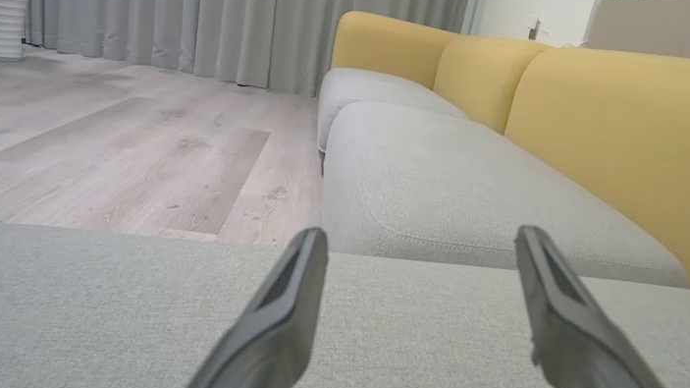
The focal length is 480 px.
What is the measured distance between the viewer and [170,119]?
2.329 m

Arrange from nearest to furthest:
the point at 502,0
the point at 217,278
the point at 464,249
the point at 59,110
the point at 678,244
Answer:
the point at 217,278
the point at 464,249
the point at 678,244
the point at 59,110
the point at 502,0

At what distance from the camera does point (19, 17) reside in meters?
2.836

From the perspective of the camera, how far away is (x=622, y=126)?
1005mm

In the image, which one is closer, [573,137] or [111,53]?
[573,137]

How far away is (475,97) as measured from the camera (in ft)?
6.533

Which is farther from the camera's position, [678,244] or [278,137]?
[278,137]

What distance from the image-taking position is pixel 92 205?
1.341m

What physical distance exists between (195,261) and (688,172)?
0.834 m

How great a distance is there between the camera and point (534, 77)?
1518 millimetres

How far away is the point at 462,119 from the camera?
1.601 meters

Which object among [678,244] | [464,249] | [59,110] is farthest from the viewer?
[59,110]

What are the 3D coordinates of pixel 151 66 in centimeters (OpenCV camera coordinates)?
(-134.1, -89.7, 360.9)

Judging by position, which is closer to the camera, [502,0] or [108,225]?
[108,225]

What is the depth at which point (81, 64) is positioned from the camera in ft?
10.557

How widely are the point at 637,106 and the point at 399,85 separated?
132.9 cm

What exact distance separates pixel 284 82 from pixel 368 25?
1.077 metres

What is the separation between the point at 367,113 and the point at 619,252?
0.871 metres

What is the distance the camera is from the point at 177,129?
2.183 meters

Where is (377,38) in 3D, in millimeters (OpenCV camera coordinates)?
(190, -892, 2779)

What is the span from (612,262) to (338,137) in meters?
0.818

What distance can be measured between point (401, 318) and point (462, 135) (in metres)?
0.935

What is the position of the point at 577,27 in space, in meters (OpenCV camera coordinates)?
(0.945, -0.682, 1.853)
